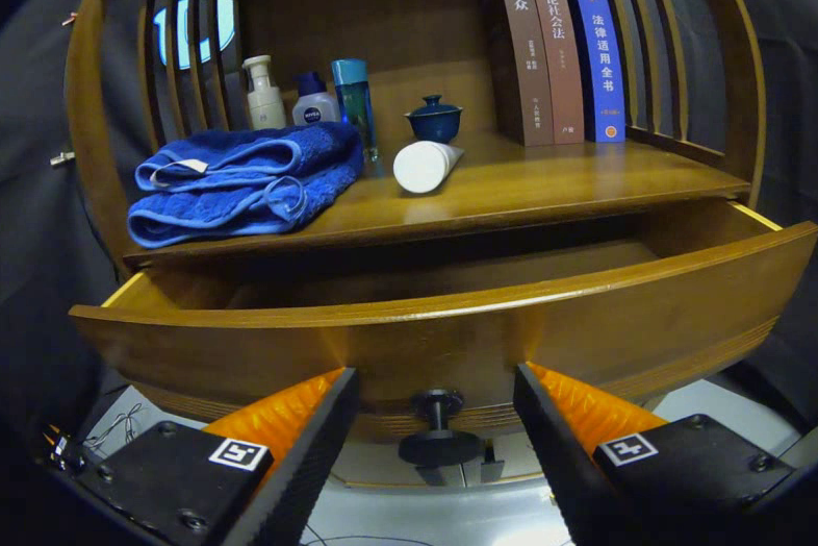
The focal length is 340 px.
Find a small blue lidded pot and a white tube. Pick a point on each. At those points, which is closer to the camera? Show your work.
Small blue lidded pot: at (435, 119), depth ≈ 38.6 cm
White tube: at (426, 167), depth ≈ 23.2 cm
Compare the depths: 23.2 < 38.6
Closer: white tube
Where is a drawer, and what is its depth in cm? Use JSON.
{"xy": [488, 339], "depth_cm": 13.1}
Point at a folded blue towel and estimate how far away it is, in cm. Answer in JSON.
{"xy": [243, 181], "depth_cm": 20.4}
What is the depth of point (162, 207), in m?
0.201
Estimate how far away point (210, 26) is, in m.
0.310
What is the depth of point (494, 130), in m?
0.485
